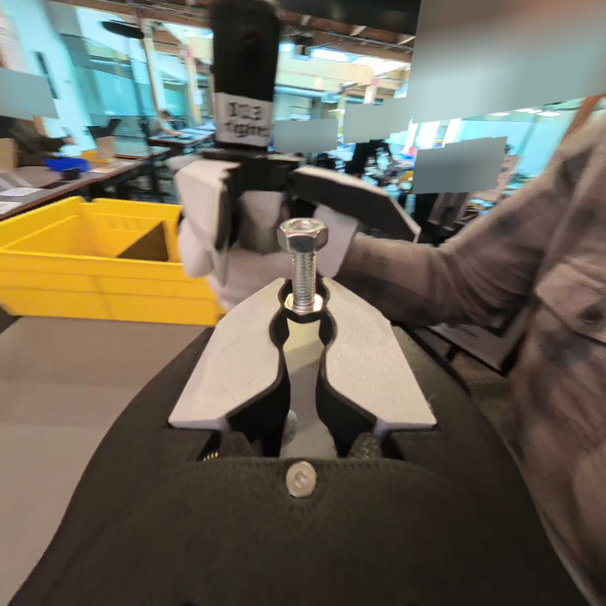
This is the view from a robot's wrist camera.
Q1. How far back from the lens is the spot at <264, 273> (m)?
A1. 0.182 meters

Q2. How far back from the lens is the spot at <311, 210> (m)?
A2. 0.164 meters

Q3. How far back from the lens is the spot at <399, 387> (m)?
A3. 0.071 meters

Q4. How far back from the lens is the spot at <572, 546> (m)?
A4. 0.186 meters

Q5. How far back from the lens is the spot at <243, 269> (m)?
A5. 0.181 meters

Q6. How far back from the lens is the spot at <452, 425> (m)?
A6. 0.062 meters

